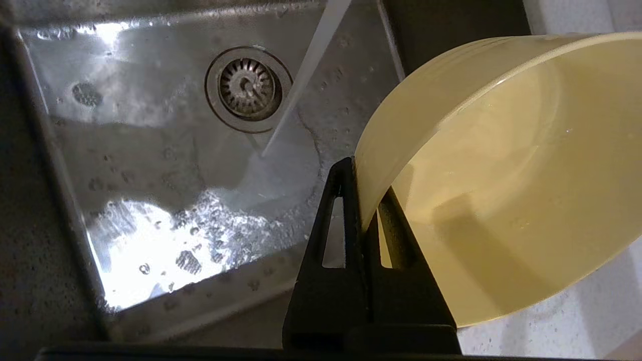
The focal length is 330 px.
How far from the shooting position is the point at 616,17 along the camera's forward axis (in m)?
0.341

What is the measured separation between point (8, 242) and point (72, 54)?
0.245m

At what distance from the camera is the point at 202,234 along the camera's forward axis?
1.351ft

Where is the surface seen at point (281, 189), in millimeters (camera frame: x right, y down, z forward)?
(-56, 5, 449)

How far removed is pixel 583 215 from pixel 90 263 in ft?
1.476

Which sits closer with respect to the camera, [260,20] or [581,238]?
[581,238]

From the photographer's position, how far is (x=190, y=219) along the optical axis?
0.410 metres

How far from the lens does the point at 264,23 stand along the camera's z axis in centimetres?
45.6

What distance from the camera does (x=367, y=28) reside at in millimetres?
493

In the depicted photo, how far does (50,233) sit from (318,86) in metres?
0.359

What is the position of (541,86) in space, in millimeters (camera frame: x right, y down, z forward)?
(92, -41, 135)

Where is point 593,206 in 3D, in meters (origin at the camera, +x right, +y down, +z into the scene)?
(0.118, 0.009, 0.139)

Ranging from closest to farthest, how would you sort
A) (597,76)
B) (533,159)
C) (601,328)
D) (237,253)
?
1. (597,76)
2. (533,159)
3. (601,328)
4. (237,253)

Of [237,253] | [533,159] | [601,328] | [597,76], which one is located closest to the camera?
[597,76]

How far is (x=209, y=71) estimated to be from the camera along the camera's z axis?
1.416 feet

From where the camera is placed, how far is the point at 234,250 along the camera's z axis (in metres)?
0.423

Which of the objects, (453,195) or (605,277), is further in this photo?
(605,277)

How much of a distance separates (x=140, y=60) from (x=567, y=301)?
54.5 centimetres

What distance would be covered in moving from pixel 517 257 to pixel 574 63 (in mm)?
87

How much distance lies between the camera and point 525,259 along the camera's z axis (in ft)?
0.495

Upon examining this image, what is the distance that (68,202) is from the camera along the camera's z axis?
1.206 ft

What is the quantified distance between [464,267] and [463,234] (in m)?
0.018
